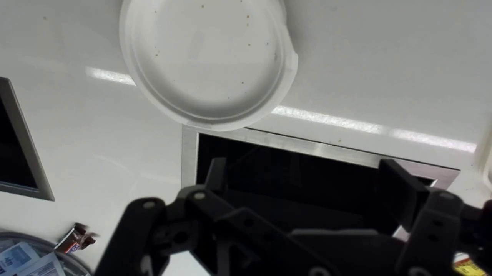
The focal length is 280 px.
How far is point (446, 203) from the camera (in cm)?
11.0
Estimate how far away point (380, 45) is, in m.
0.227
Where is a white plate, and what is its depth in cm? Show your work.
Location: (207, 65)
Edge pixels: (127, 65), (297, 65)
Size in the image = 297 - 127 = 170 px
Physical size ≈ 15.6 cm
Distance = focal length · physical size / size in the image = 280 · 15.6 / 170 = 25.7 cm
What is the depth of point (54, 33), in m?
0.257
